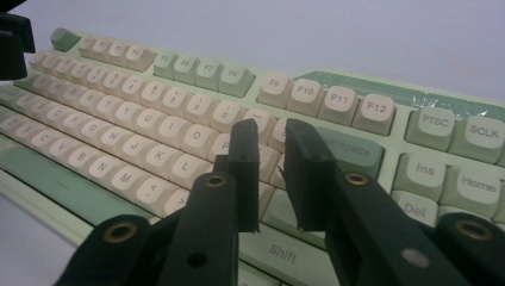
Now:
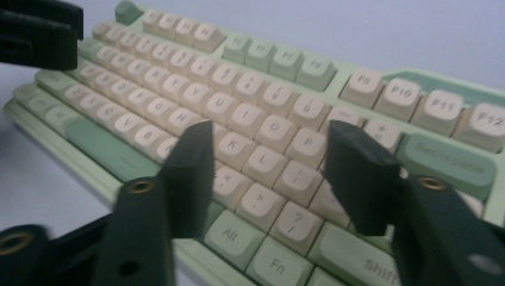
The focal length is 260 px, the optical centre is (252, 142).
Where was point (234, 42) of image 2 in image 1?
[161, 59]
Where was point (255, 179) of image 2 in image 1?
[180, 185]
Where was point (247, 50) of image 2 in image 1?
[173, 66]
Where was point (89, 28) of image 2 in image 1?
[33, 56]
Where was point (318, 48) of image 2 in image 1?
[251, 55]
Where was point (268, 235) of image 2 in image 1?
hidden
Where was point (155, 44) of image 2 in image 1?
[89, 68]
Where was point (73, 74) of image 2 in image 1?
[9, 105]
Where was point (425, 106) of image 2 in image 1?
[325, 101]
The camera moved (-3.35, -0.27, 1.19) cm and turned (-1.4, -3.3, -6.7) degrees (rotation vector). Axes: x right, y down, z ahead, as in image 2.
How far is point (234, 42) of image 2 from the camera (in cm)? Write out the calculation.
Same point in image 1: (161, 59)
Lens distortion: small
Corrected for the turn = (161, 59) rotated by (1.4, 3.3, 6.7) degrees = (187, 44)
Parallax in x = 187 - 234 = -47 px
Pixels from centre = 187 - 252 = -65 px
Depth = (focal length · move right - pixels from centre · move ahead) / parallax = (260 · (-3.35) - (-65) · 1.19) / (-47) = (-871 - (-77.35)) / (-47) = -793.65 / (-47) = 16.9 cm
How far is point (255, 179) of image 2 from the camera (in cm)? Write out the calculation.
Same point in image 1: (180, 185)
Lens distortion: small
Corrected for the turn = (180, 185) rotated by (1.4, 3.3, 6.7) degrees = (192, 170)
Parallax in x = 192 - 255 = -63 px
Pixels from centre = 192 - 252 = -60 px
Depth = (focal length · move right - pixels from centre · move ahead) / parallax = (260 · (-3.35) - (-60) · 1.19) / (-63) = (-871 - (-71.4)) / (-63) = -799.6 / (-63) = 12.7 cm
